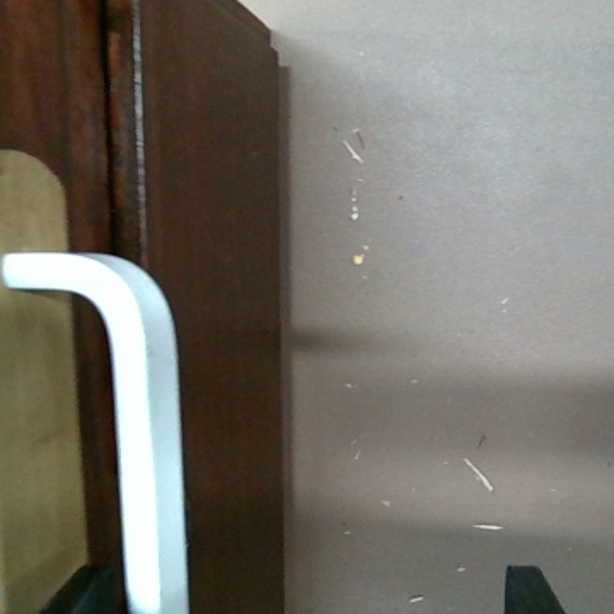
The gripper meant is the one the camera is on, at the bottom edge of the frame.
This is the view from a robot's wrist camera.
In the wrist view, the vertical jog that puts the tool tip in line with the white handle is 0.071 metres up.
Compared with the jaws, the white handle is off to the left.
